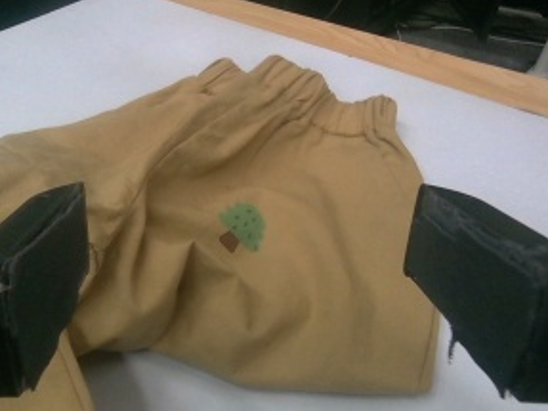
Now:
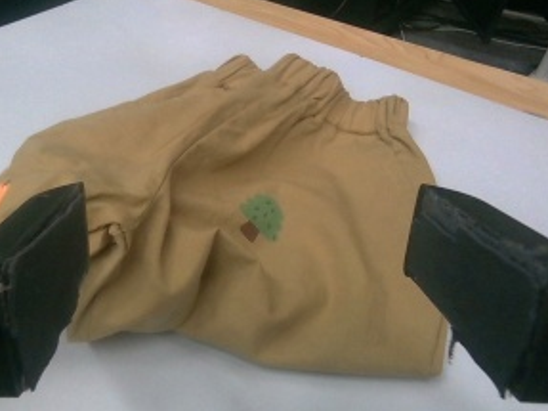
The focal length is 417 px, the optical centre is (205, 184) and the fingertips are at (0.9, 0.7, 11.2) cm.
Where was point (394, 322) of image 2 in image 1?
[380, 335]
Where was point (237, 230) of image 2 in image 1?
[216, 240]
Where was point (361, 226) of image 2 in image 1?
[347, 233]
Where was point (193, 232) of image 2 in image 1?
[168, 245]
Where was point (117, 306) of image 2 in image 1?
[90, 325]
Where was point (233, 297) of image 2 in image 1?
[210, 312]
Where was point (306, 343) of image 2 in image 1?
[287, 360]
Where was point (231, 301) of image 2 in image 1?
[208, 316]
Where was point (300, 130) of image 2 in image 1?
[284, 134]
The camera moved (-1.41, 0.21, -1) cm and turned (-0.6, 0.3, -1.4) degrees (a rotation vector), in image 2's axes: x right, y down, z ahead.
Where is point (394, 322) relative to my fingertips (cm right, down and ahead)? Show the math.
Same point in image 1: (380, 335)
Lens distortion: small
Without the rotation = (380, 335) rotated by (0.6, -0.3, 1.4) degrees = (373, 334)
Shift in x = 373 - 394 = -21 px
Pixels from centre = 373 - 205 = 168 px
Depth = (focal length × move right - pixels from centre × move ahead) / shift = (417 × (-1.41) - 168 × (-1)) / (-21) = (-587.97 - (-168)) / (-21) = -419.97 / (-21) = 20.0 cm
Right of the camera = (x - centre x) × depth / focal length = (394 - 205) × 20.0 / 417 = 9.1 cm
Down from the camera = (y - centre y) × depth / focal length = (322 - 184) × 20.0 / 417 = 6.6 cm
From the fingertips = (right, down, depth) - fingertips = (9.1, 6.6, 20.0) - (0.9, 0.7, 11.2) = (8.2, 5.9, 8.8) cm
Between the fingers? no
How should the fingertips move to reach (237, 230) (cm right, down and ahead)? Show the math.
Same point in image 1: (216, 240)
Lens distortion: small
Without the rotation = (216, 240) rotated by (0.6, -0.3, 1.4) degrees = (212, 236)
Shift in x = 212 - 237 = -25 px
Pixels from centre = 212 - 205 = 7 px
Depth = (focal length × move right - pixels from centre × move ahead) / shift = (417 × (-1.41) - 7 × (-1)) / (-25) = (-587.97 - (-7)) / (-25) = -580.97 / (-25) = 23.2 cm
Right of the camera = (x - centre x) × depth / focal length = (237 - 205) × 23.2 / 417 = 1.8 cm
Down from the camera = (y - centre y) × depth / focal length = (230 - 184) × 23.2 / 417 = 2.6 cm
From the fingertips = (right, down, depth) - fingertips = (1.8, 2.6, 23.2) - (0.9, 0.7, 11.2) = (0.9, 1.9, 12.0) cm
Between the fingers? no
